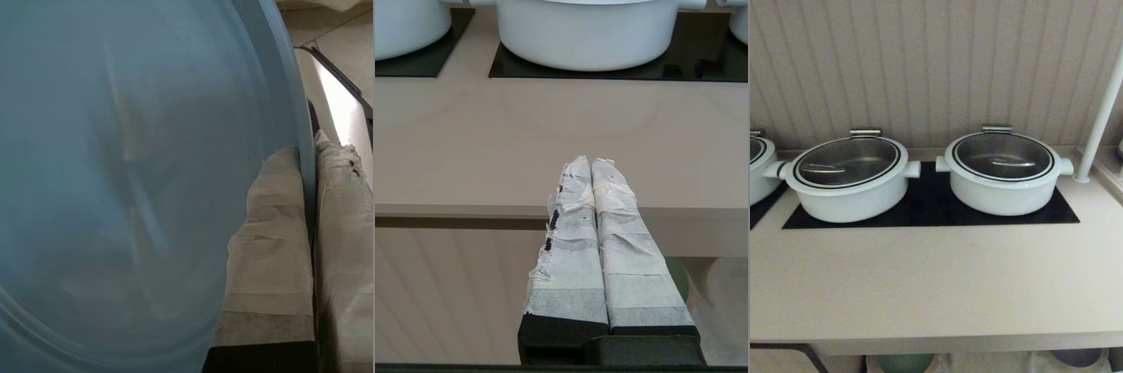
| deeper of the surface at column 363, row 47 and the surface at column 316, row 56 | the surface at column 363, row 47 |
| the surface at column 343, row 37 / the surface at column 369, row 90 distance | 14.3 centimetres |
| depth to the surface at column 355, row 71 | 108.8 centimetres |
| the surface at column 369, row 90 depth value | 107.7 centimetres |
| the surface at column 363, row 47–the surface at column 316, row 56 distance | 30.5 centimetres |
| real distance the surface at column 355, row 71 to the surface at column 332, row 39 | 9.5 centimetres |
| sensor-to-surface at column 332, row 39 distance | 110.0 centimetres |
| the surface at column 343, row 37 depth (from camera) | 108.7 centimetres |
